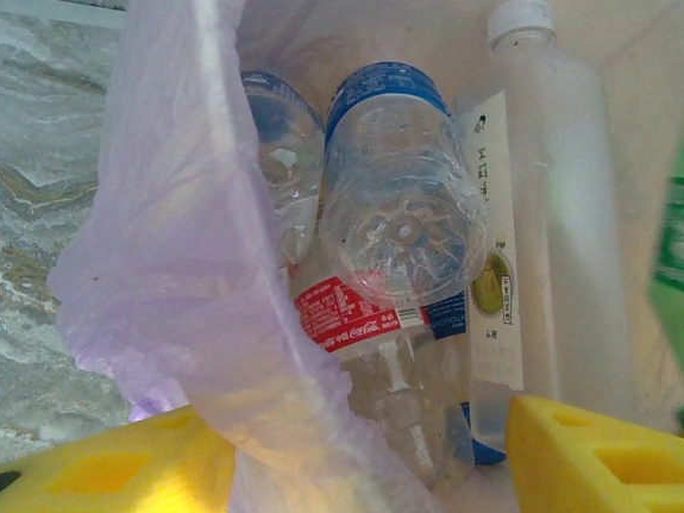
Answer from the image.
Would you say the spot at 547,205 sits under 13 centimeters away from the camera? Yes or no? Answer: No
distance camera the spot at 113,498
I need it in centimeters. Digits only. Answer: 6.0
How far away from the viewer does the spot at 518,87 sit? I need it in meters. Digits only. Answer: 0.195
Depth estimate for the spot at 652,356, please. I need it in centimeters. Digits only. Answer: 21.8
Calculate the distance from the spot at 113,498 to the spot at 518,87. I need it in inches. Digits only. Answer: 7.9
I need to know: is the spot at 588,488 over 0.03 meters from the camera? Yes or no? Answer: Yes
